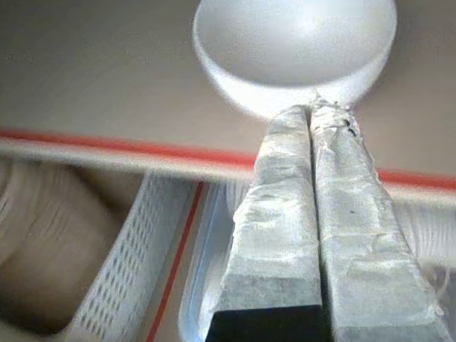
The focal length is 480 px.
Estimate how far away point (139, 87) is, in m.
0.345
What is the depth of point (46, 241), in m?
0.455
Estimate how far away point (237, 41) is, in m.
0.321
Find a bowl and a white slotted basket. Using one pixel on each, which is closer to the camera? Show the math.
Bowl: at (295, 15), depth ~ 34.5 cm
White slotted basket: at (99, 334), depth ~ 49.8 cm
Depths: 34.5 < 49.8
Closer to the camera: bowl
